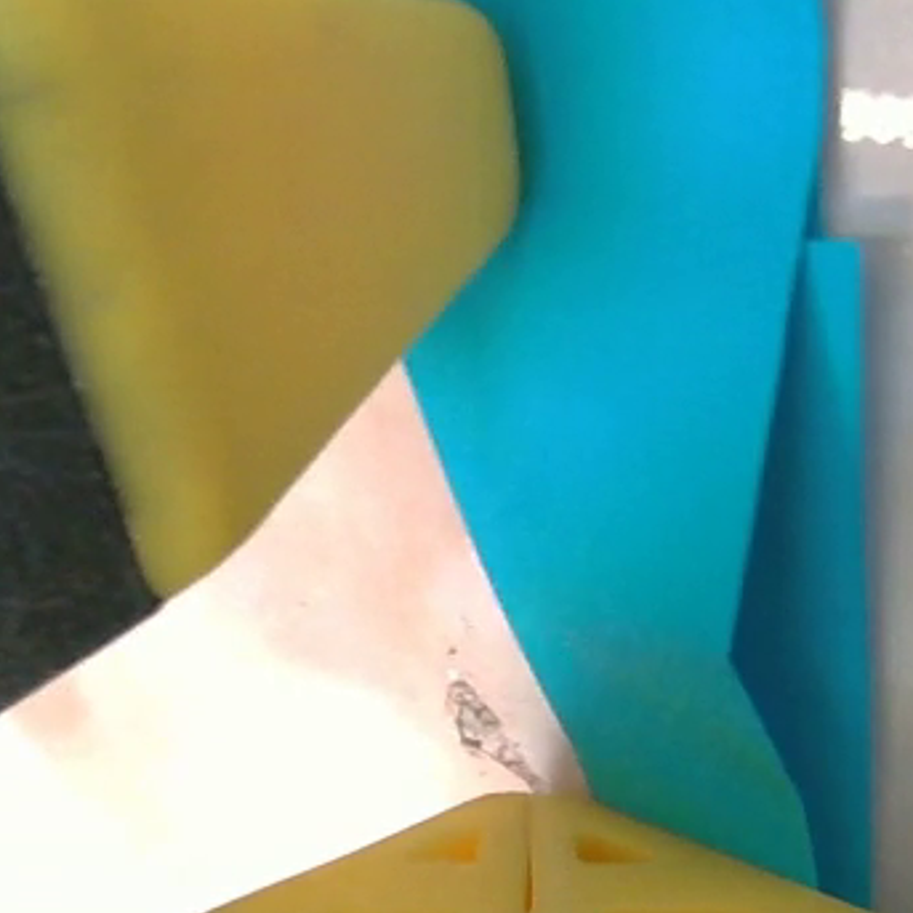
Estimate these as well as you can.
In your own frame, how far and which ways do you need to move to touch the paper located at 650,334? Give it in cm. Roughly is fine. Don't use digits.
Right by one centimetre; up by five centimetres; forward by zero centimetres
